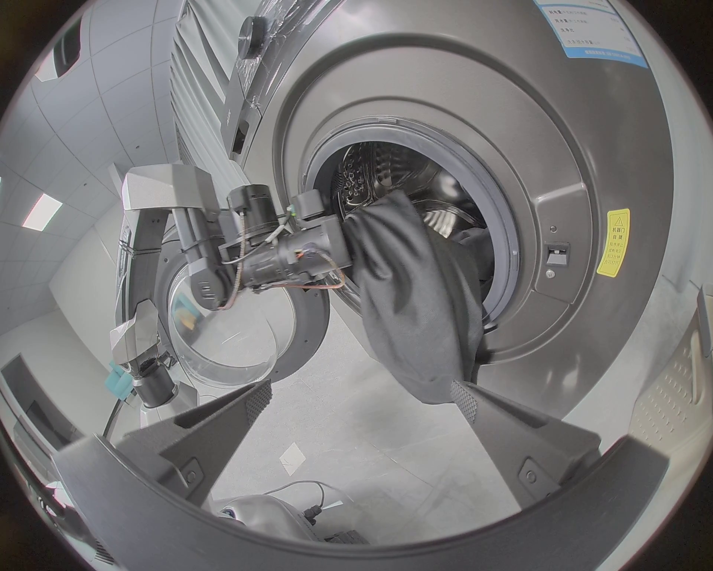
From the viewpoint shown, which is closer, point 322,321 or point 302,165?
point 302,165

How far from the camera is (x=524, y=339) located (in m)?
0.181

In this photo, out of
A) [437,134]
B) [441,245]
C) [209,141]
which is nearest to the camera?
[437,134]

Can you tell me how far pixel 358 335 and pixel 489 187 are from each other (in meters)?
0.536

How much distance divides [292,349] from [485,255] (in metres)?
0.452

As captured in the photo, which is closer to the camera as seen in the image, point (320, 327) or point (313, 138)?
point (313, 138)

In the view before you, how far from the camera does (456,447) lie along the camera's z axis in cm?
34.8

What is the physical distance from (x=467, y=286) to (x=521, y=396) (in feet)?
0.820

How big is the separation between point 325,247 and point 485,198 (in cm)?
14.8

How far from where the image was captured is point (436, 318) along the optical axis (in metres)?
0.195

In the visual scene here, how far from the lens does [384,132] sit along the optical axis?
14.1 centimetres

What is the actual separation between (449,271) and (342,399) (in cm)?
61.7

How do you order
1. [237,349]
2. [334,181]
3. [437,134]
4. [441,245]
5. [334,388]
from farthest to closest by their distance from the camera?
[334,388]
[237,349]
[334,181]
[441,245]
[437,134]

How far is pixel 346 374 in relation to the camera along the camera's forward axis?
0.709m

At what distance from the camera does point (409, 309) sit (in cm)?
20.1

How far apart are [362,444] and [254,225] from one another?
0.604m

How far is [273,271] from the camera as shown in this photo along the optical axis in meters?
0.206

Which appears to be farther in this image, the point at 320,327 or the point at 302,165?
the point at 320,327

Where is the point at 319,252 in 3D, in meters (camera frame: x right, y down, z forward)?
(-0.038, -0.033, 0.190)

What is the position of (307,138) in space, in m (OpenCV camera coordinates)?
(-0.063, -0.184, 0.203)

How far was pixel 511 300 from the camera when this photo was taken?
0.551ft

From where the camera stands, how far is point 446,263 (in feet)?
0.624

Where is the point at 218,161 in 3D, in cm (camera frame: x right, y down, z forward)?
(-114.5, -101.9, 120.9)
